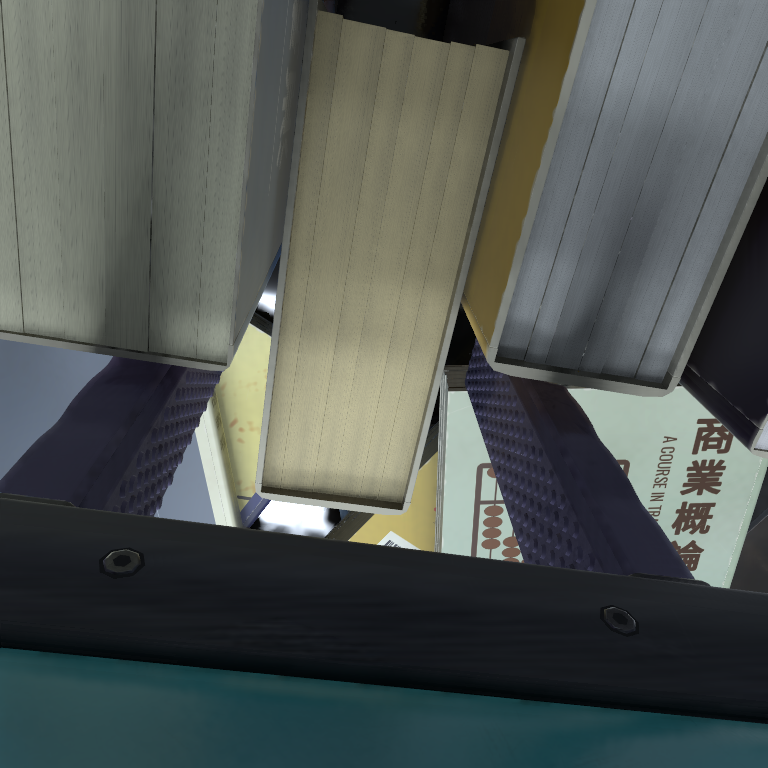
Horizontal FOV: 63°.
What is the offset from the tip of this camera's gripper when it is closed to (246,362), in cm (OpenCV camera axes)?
(-7.2, 0.4, 15.9)

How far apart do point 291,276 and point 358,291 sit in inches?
0.74

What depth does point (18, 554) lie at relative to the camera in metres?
0.068

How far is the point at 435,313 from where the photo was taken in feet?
0.583

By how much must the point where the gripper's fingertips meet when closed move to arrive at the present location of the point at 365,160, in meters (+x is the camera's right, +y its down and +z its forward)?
(0.004, -0.040, -0.049)

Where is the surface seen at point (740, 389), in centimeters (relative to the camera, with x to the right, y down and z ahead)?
(7.3, 0.1, 12.8)

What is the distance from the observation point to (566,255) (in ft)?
0.440

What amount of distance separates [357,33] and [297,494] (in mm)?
131

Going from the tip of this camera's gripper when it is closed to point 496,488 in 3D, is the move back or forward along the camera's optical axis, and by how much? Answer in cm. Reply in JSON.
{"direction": "forward", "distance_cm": 13.9}

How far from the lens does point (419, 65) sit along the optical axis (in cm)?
15.0

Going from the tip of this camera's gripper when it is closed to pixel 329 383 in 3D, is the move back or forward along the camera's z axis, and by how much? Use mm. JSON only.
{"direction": "back", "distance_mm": 19}

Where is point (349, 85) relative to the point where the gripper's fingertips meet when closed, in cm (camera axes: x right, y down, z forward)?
(0.1, -5.5, -5.7)

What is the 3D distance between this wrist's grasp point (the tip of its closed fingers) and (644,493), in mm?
226

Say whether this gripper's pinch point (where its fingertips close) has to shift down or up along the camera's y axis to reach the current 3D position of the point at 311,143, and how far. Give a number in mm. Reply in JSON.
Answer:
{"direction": "up", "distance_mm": 43}

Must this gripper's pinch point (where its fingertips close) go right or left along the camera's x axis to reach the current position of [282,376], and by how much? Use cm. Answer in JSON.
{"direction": "left", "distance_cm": 2.1}

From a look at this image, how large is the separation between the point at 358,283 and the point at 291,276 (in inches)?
0.73

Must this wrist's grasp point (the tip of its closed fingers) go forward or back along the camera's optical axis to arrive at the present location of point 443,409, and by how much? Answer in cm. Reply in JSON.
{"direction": "forward", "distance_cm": 14.1}

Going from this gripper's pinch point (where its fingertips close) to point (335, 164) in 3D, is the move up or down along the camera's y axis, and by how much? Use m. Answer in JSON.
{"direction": "up", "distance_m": 0.039}

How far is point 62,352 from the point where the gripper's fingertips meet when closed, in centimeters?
21.6

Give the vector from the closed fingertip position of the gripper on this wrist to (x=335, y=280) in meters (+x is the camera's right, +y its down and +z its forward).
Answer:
(-0.004, -0.012, -0.035)
